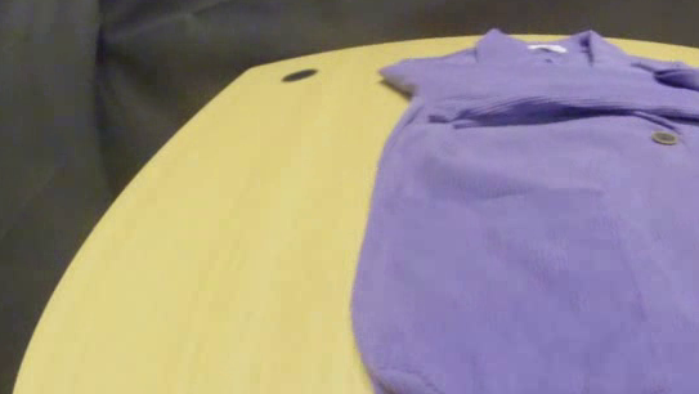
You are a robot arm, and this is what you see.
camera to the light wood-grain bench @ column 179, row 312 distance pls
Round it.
0.25 meters
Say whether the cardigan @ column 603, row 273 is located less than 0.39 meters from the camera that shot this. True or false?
true
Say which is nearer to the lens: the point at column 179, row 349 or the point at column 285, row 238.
the point at column 179, row 349
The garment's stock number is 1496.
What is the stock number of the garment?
The garment's stock number is 1496.
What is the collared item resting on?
It is resting on a light wooden table.
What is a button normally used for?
Fastening clothing
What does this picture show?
A purple collared garment with a button is laid out on a light wooden table, with dark fabric in the background.
